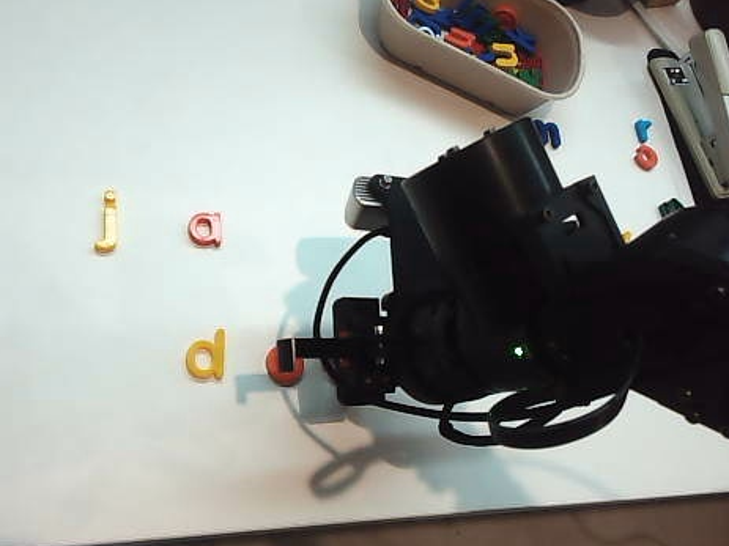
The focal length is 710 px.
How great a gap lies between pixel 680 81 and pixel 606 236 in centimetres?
52.2

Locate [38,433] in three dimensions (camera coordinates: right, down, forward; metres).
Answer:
(-0.179, 0.089, 0.395)

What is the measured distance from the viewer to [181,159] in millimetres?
498

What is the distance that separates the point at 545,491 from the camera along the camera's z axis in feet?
1.627

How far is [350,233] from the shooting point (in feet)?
1.717

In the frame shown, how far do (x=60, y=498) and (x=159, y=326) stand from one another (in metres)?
0.113

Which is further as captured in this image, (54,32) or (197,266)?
(54,32)

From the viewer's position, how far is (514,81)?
0.581 m

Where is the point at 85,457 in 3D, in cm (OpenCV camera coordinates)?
(-15.5, 10.3, 39.8)

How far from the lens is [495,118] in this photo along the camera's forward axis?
24.73 inches

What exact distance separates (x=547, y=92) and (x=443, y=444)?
1.086ft

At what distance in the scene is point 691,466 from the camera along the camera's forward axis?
55.4cm

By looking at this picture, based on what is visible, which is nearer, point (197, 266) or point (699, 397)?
point (699, 397)

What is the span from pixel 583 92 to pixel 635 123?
61 mm

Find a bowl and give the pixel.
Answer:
(553,84)

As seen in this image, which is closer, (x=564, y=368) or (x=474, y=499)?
(x=564, y=368)

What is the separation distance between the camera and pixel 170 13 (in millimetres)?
546

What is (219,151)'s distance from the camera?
0.512 m
